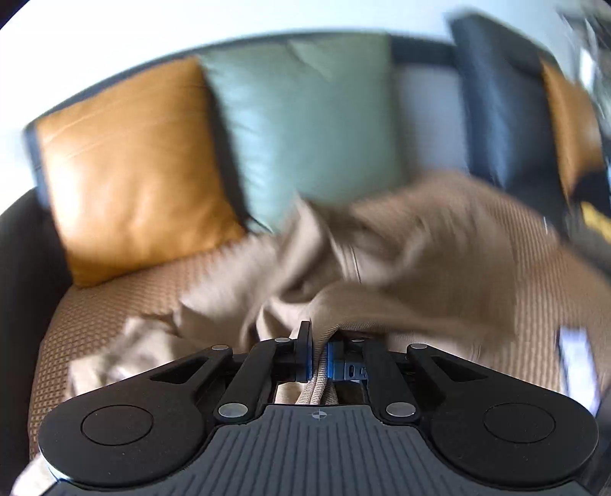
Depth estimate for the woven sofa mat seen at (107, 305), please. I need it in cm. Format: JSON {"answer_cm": 42.4}
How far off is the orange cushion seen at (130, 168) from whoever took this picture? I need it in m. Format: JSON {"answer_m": 0.396}
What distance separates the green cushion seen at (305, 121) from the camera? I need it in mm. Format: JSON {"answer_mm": 461}
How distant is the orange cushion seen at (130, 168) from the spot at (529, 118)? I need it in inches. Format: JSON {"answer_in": 40.2}
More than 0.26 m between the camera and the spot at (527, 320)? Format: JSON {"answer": true}
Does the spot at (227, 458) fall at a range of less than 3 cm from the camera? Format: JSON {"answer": false}
